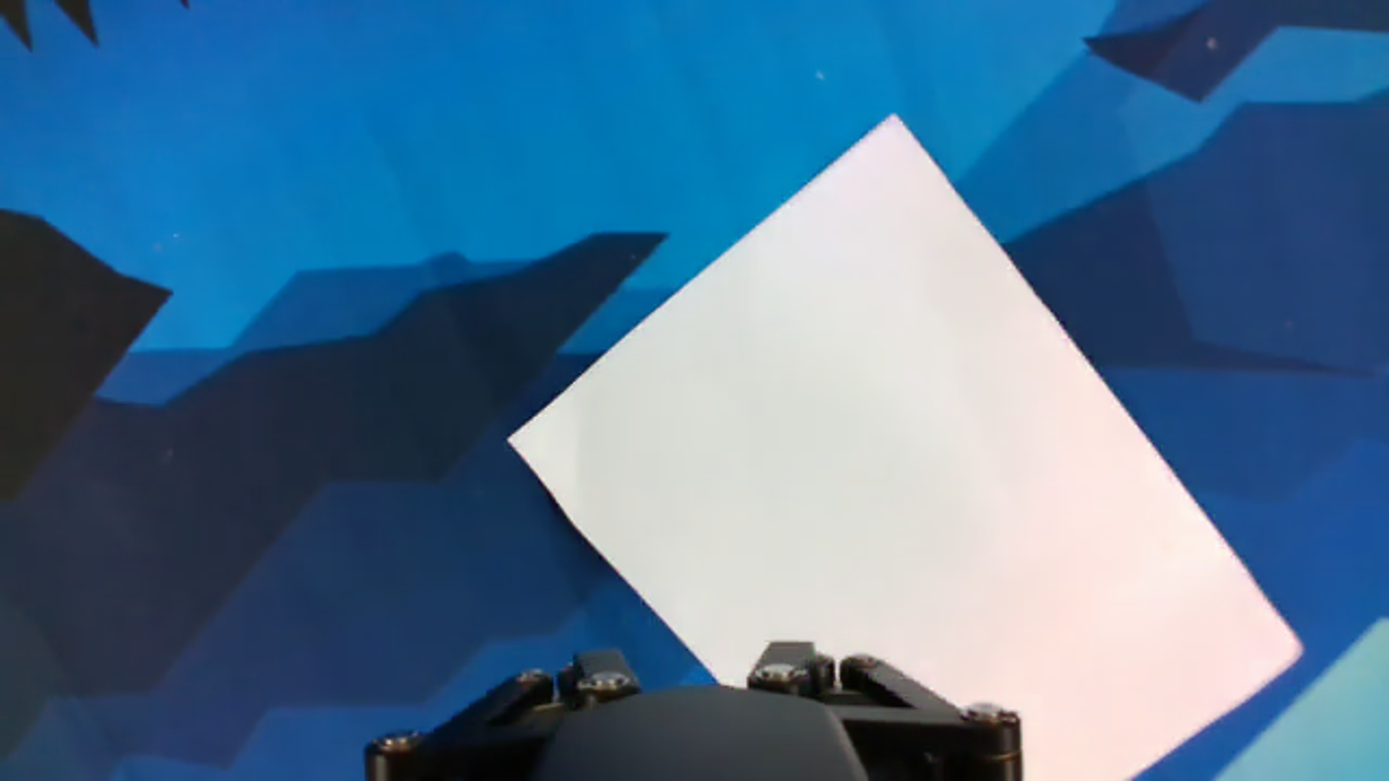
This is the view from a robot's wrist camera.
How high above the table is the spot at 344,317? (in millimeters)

0 millimetres

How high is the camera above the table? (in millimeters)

407 millimetres

